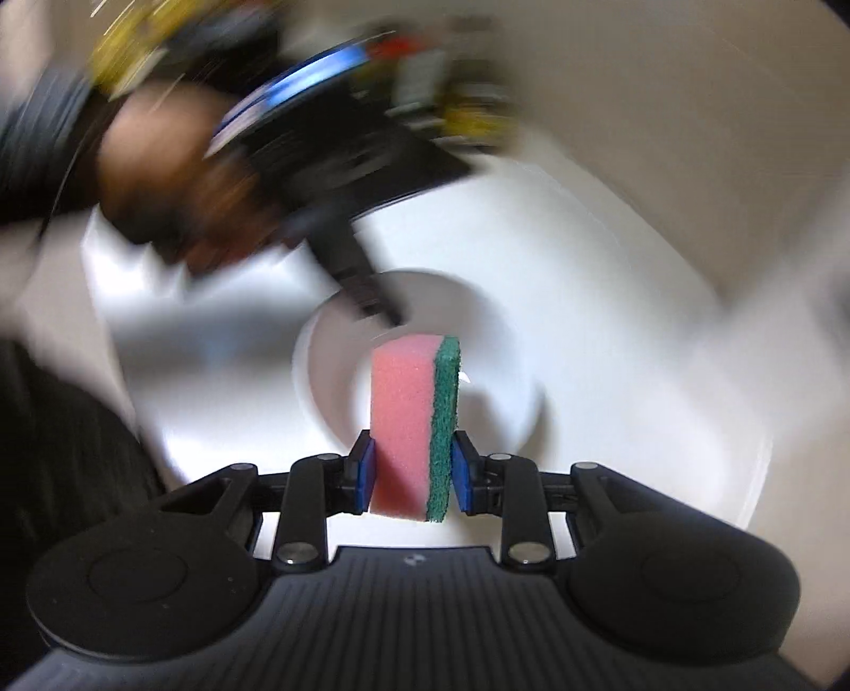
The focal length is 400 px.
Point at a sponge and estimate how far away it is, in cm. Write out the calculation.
Position in the image: (415, 420)
Edges: (369, 425), (455, 429)
Span in pixels = √((455 − 369)² + (429 − 425)²) = 86 px
Actual span ≈ 2.8 cm
Distance = focal length × actual span / span in pixels = 400 × 2.8 / 86 = 13.0 cm
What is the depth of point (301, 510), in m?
0.072
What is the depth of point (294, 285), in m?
0.342
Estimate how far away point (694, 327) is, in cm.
42.4
